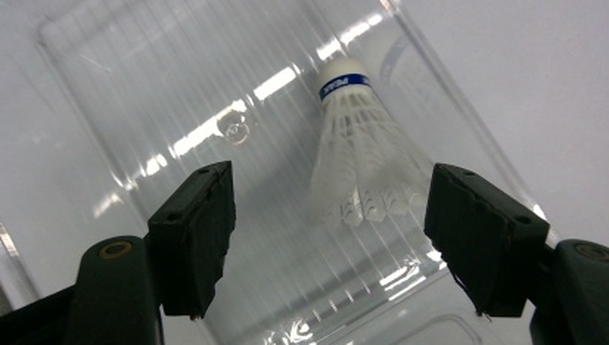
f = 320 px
- What's the range from the camera to the surface at x=581, y=75? Roughly is fine. Spell it out.
- One hundred sixty-six millimetres.
- Distance between the surface at x=581, y=75 and the surface at x=192, y=195 please
Roughly is fine. Spell it out.
- Two hundred millimetres.
- Do you think the surface at x=192, y=195 or the surface at x=146, y=68 is closer to the camera?
- The surface at x=192, y=195.
